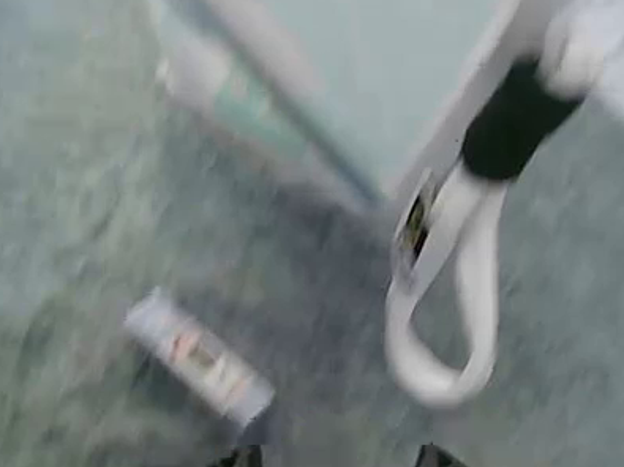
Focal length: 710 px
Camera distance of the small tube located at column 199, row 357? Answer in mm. Looks like 263 mm.
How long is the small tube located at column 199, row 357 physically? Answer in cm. Estimated 6.5 cm.
